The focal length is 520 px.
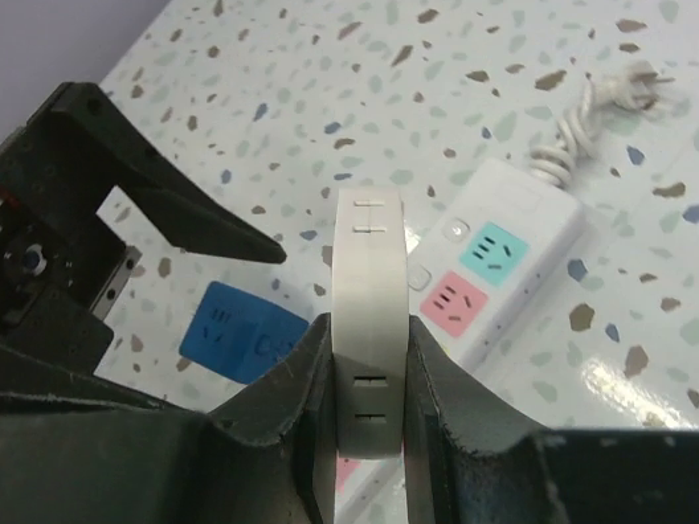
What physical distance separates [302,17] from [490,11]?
0.20m

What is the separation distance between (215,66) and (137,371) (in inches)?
12.88

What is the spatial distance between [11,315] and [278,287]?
0.22 meters

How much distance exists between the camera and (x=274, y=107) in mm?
510

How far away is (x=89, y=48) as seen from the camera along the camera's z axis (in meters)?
0.67

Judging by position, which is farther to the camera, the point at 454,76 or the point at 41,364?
the point at 454,76

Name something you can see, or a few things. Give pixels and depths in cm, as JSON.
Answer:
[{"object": "white plug", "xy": [370, 316], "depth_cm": 10.9}]

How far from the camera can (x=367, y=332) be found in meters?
0.11

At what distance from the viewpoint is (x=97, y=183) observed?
259mm

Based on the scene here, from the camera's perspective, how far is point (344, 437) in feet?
0.39

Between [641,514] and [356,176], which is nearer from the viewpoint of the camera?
[641,514]

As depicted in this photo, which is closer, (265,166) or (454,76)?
(454,76)

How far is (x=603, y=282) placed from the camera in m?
0.33

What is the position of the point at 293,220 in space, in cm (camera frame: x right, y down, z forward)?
(-4.8, -3.6, 45.2)

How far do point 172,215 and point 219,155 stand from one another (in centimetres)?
26.7

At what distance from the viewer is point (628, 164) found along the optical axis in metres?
0.35

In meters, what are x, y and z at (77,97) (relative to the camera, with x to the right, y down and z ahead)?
(-0.119, -0.072, 0.233)

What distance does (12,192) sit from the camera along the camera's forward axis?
22.2 cm
